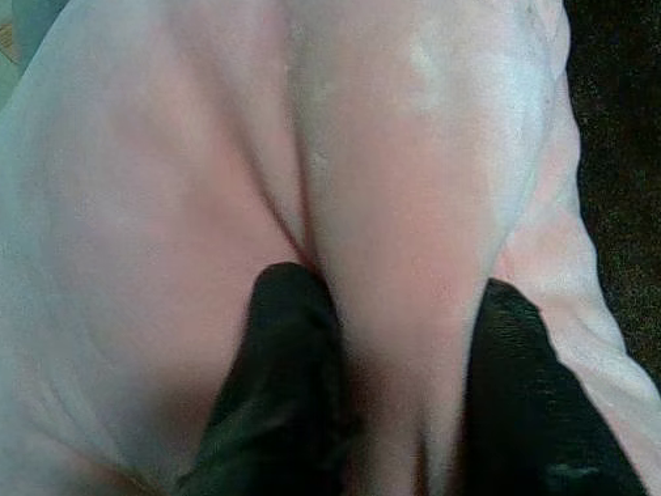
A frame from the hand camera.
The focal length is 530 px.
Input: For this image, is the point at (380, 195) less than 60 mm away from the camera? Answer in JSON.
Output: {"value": false}
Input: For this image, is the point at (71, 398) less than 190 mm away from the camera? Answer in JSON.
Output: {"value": true}
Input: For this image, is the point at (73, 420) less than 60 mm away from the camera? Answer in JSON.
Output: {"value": false}
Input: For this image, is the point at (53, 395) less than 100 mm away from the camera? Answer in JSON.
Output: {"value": false}
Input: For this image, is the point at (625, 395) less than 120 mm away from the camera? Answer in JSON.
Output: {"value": true}
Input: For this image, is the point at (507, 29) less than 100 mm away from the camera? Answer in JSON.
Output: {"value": true}
